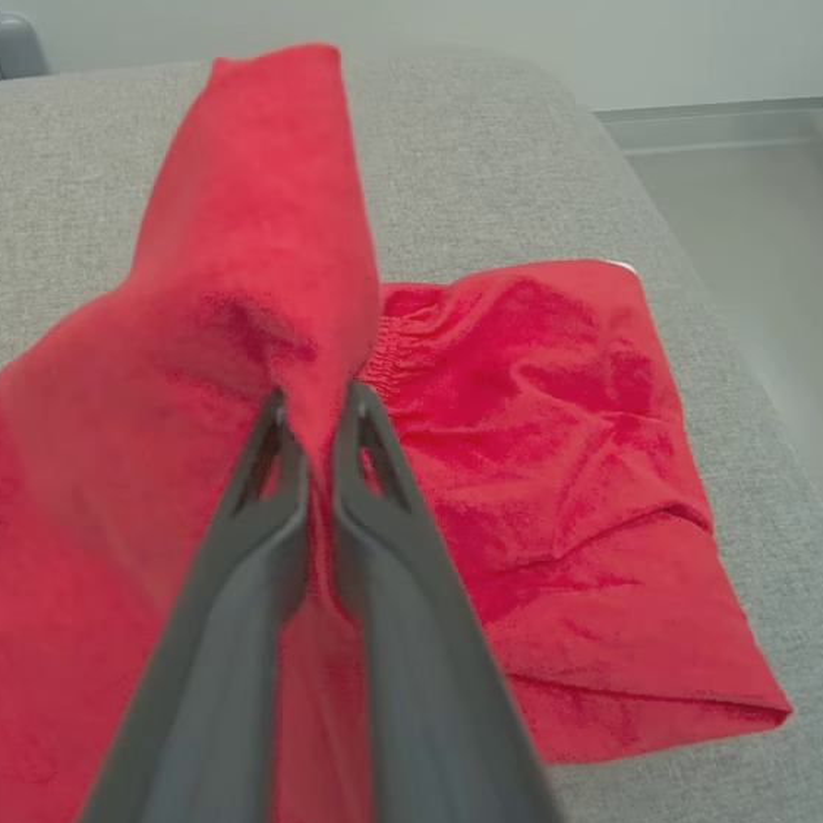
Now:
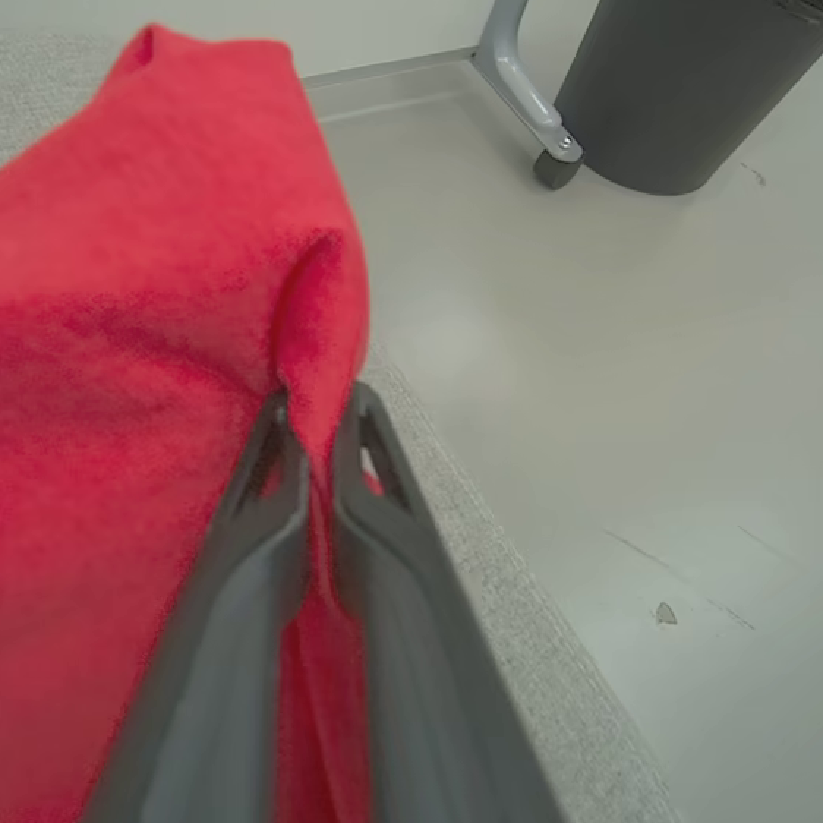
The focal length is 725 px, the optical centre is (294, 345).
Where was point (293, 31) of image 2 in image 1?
[649, 62]
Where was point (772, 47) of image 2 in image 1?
out of view
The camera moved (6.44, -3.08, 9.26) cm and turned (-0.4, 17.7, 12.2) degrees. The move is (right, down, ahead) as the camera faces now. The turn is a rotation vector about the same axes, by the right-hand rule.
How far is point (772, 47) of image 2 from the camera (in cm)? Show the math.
In image 1: out of view, so can't triangulate
Depth ~ 79.5 cm
